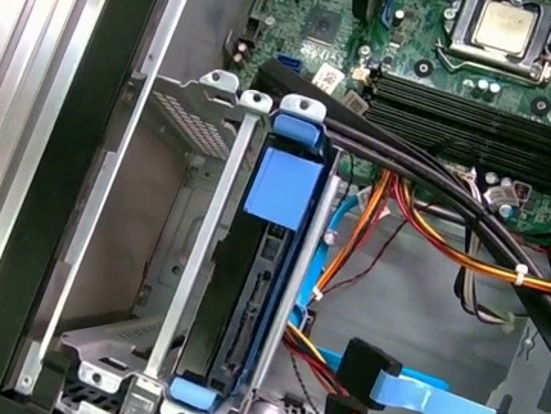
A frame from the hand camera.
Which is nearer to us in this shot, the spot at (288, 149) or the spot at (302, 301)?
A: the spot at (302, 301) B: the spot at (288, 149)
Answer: B
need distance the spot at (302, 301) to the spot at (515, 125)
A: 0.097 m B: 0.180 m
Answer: B
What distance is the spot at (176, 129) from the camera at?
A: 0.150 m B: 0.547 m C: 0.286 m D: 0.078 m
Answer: C
